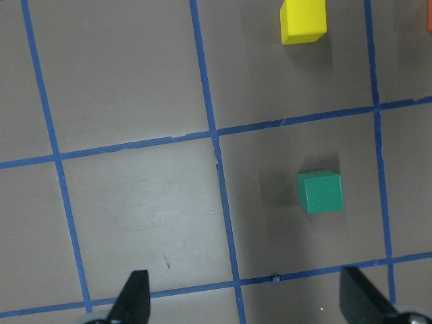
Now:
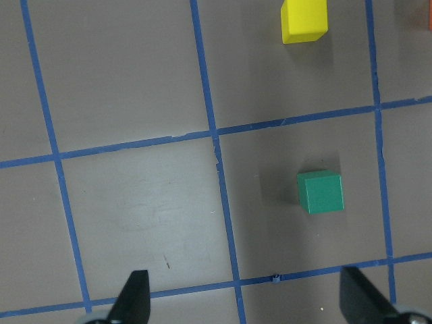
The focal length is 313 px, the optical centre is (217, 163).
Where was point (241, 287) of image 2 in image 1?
[241, 287]
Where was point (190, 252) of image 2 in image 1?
[190, 252]
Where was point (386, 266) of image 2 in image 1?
[386, 266]
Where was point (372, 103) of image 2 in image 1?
[371, 104]
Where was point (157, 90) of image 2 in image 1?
[157, 90]
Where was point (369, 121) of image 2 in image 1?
[368, 121]
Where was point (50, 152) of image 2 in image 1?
[51, 153]
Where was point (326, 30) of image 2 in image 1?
[325, 31]
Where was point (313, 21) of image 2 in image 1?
[312, 23]
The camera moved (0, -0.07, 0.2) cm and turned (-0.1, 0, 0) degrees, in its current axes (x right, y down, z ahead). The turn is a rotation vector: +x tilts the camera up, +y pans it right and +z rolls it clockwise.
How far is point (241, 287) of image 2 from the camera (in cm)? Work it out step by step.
In image 1: (241, 287)
Lens distortion: small
With the camera's turn undone = (241, 287) rotated by (0.1, 0, 0) degrees = (241, 286)
Shift in y = 286 - 287 = -1 px, too small to triangulate
Depth ~ 49.0 cm
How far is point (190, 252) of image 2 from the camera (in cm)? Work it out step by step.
In image 1: (190, 252)
Lens distortion: small
With the camera's turn undone = (190, 252) rotated by (0.1, 0, 0) degrees = (190, 251)
Shift in y = 251 - 252 = -1 px, too small to triangulate
Depth ~ 48.3 cm
